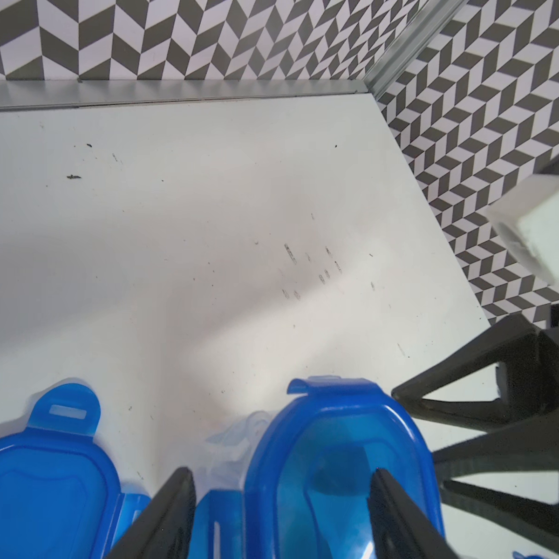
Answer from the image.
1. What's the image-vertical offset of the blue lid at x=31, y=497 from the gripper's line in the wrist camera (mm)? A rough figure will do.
Down by 73 mm.
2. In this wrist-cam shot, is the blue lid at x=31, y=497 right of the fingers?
No.
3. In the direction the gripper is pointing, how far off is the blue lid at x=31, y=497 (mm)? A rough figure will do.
40 mm.
